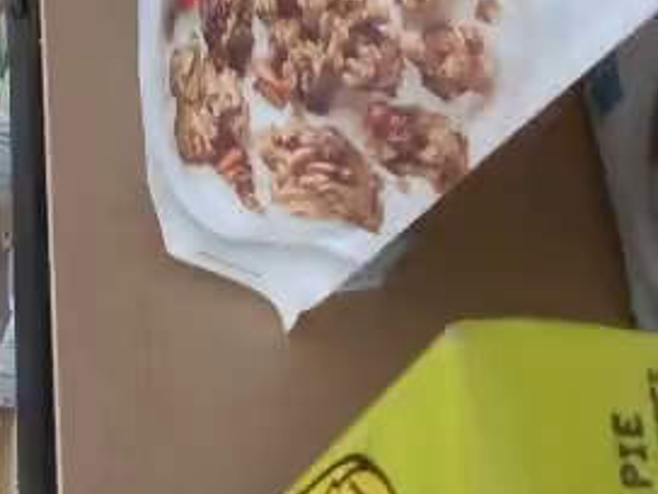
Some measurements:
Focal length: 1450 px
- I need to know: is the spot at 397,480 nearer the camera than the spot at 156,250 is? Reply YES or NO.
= YES
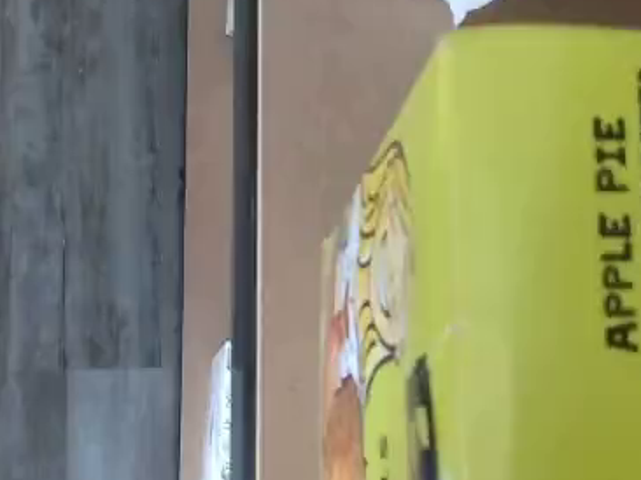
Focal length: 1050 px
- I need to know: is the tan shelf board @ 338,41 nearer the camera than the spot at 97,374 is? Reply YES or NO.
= YES
